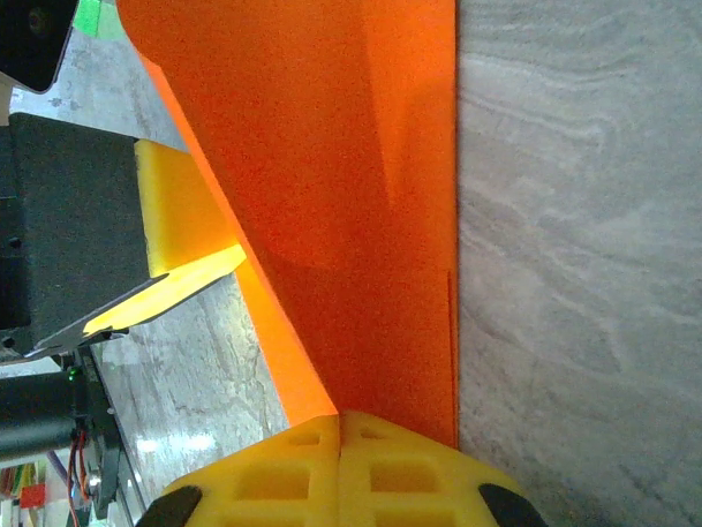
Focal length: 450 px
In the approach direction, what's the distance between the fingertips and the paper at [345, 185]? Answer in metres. 0.02
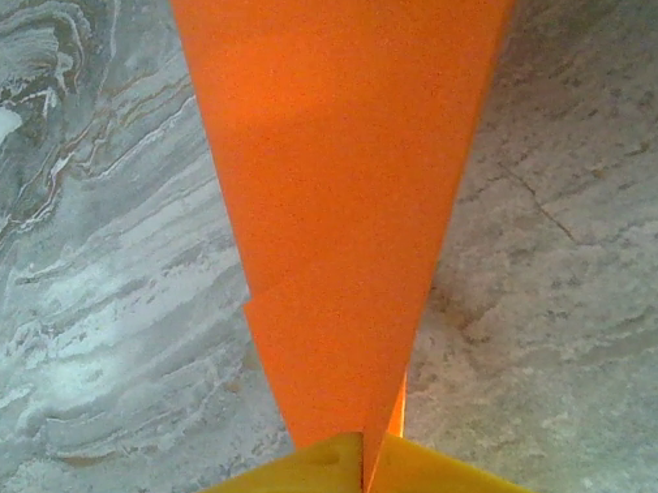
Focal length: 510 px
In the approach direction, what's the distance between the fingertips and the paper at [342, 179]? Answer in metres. 0.04
